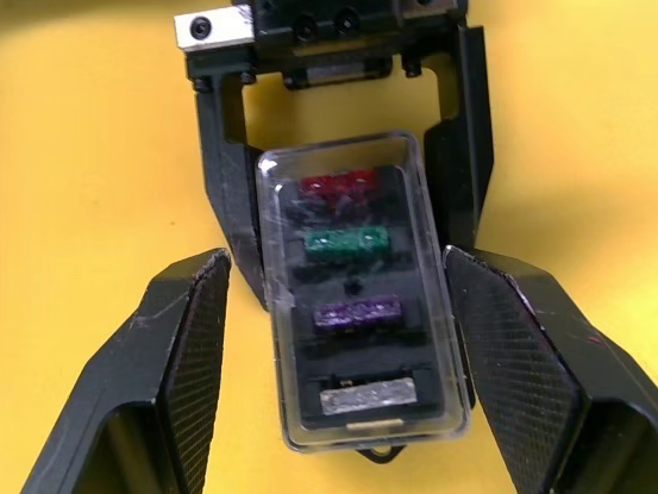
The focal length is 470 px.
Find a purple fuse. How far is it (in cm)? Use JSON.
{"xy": [381, 310], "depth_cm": 11.0}
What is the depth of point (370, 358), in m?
0.108
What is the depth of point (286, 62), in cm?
13.6
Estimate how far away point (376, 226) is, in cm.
11.9
